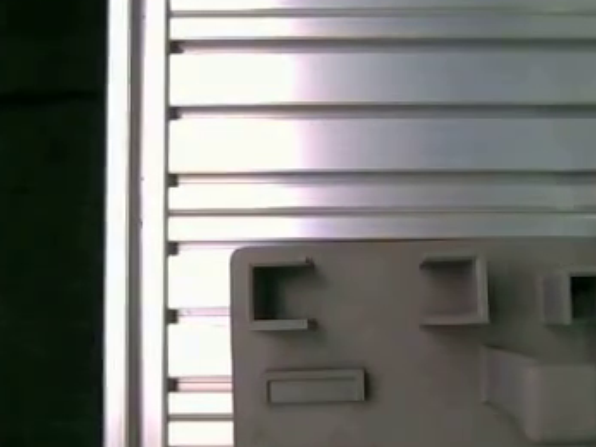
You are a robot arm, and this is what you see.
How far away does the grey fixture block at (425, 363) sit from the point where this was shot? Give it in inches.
That's 14.9 in.
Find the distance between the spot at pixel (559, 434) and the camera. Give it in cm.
It's roughly 23.5 cm from the lens.
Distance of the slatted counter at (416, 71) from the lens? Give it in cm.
That's 40.6 cm.
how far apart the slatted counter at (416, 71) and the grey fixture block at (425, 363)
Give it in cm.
My estimate is 17.1 cm.
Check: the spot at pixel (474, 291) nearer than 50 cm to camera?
Yep.
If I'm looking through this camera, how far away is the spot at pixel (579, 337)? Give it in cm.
Somewhere near 37.3 cm.
